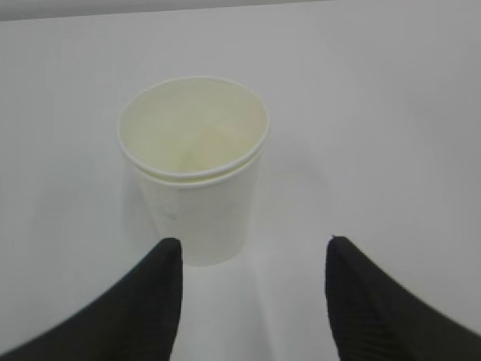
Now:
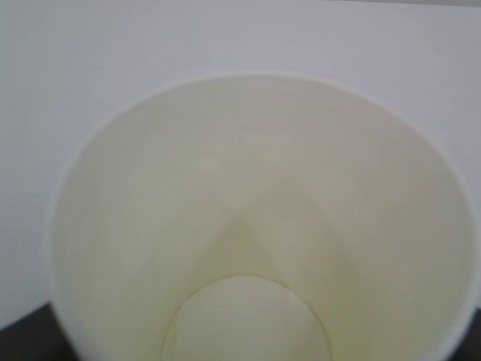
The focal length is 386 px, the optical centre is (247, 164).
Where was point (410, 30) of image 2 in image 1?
[291, 23]
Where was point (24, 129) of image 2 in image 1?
[42, 122]
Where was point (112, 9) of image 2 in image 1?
[73, 32]
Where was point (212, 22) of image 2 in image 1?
[150, 34]
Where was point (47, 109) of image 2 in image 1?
[52, 108]
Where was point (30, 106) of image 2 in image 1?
[40, 108]
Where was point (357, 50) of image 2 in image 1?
[255, 42]
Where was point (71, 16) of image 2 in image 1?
[44, 42]
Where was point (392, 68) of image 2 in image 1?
[278, 52]
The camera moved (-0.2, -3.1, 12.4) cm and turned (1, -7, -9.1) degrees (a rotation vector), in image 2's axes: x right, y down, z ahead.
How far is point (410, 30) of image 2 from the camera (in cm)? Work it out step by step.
Same point in image 1: (291, 23)
Lens distortion: small
Corrected for the turn = (291, 23) rotated by (-1, 7, 9.1) degrees = (361, 40)
Disparity in x = 361 - 410 = -49 px
Pixels from centre = 361 - 247 = 114 px
Depth = (focal length × move right - pixels from centre × move ahead) / disparity = (386 × (-0.2) - 114 × 12.4) / (-49) = (-77.2 - 1413.6) / (-49) = -1490.8 / (-49) = 30.4 cm
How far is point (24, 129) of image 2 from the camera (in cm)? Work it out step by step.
Same point in image 1: (42, 122)
Lens distortion: small
Corrected for the turn = (42, 122) rotated by (-1, 7, 9.1) degrees = (107, 104)
Disparity in x = 107 - 24 = 83 px
Pixels from centre = 107 - 247 = -140 px
Depth = (focal length × move right - pixels from centre × move ahead) / disparity = (386 × (-0.2) - (-140) × 12.4) / 83 = (-77.2 - (-1736)) / 83 = 1658.8 / 83 = 20.0 cm
